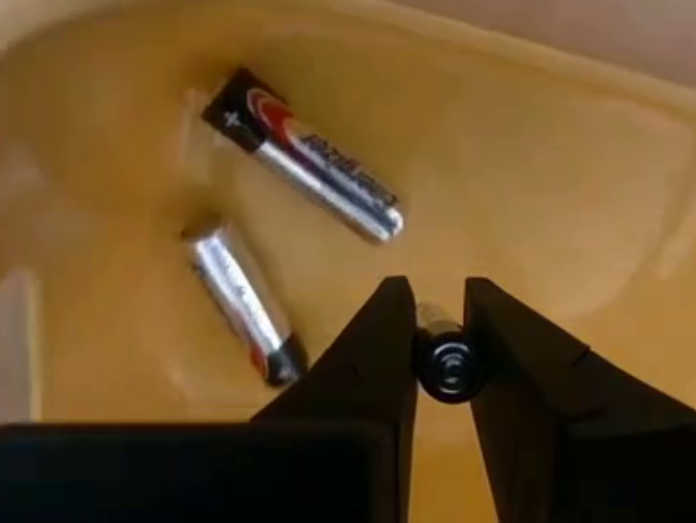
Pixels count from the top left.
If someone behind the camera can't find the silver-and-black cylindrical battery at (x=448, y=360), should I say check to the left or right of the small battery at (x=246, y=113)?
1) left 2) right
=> 2)
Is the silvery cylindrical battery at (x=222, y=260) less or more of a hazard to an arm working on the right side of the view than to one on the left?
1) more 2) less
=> 2)
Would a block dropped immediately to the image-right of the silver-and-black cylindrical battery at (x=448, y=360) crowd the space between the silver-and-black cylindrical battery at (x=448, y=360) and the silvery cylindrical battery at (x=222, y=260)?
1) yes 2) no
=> 2)
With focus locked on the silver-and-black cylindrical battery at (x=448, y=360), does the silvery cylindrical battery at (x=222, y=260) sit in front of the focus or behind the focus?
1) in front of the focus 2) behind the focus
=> 2)
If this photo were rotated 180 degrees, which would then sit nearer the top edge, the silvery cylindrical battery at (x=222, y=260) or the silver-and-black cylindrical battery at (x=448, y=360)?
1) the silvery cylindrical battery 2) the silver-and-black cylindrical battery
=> 2)
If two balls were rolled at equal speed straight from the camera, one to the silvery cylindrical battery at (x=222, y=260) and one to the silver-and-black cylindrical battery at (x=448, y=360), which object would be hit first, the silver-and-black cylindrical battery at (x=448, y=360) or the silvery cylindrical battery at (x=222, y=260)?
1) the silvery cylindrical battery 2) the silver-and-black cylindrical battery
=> 2)
